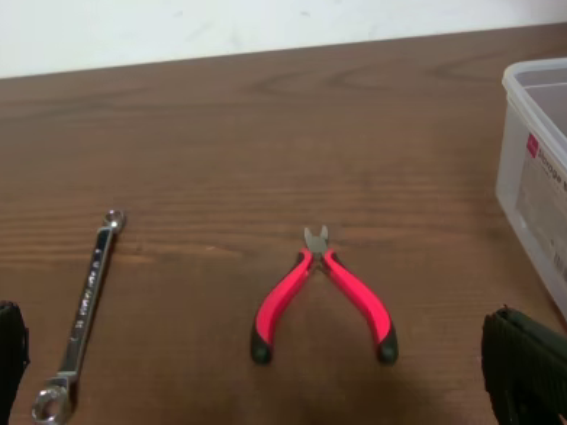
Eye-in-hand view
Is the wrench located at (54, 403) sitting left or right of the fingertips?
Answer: left
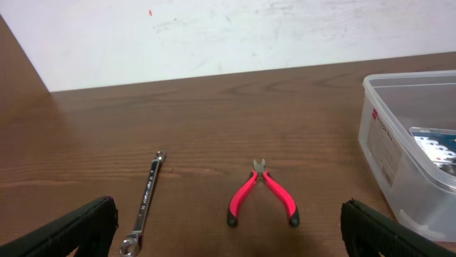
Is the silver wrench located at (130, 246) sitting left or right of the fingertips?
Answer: left
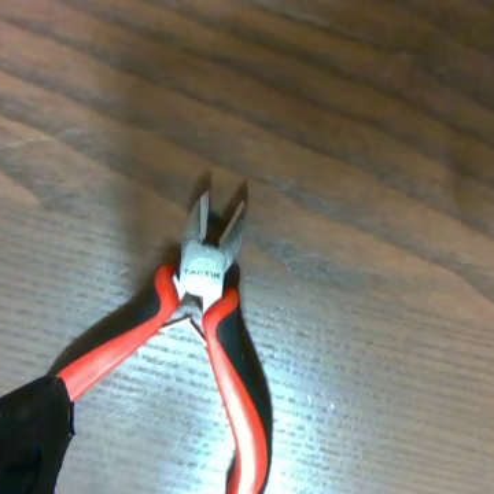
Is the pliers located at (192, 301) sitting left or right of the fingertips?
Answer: left
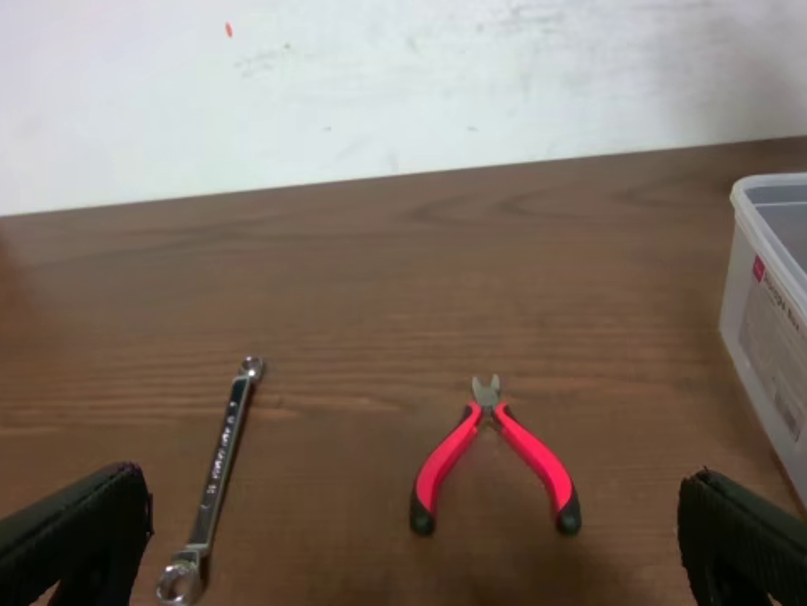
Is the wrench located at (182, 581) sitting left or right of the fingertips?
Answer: left
